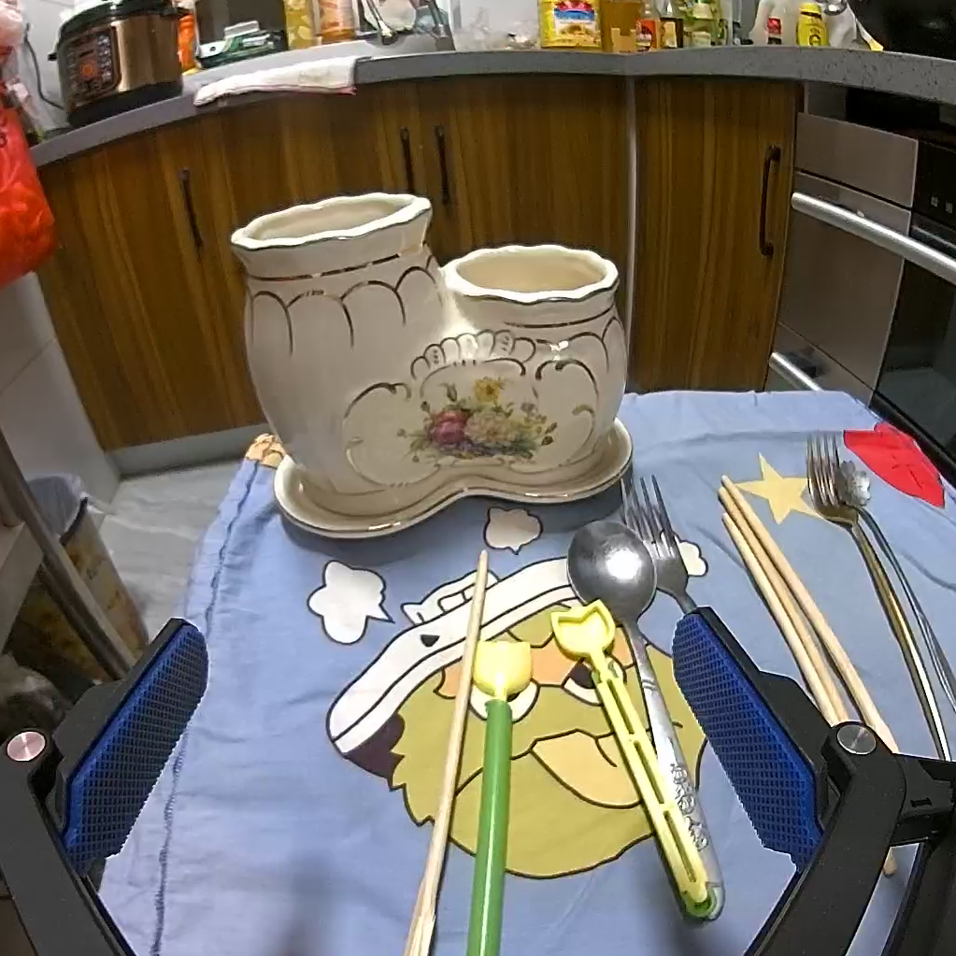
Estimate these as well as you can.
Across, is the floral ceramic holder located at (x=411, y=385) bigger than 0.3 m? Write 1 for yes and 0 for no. 0
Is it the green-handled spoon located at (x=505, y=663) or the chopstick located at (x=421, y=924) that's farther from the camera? The green-handled spoon.
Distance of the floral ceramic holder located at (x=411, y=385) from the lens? 0.230 m.
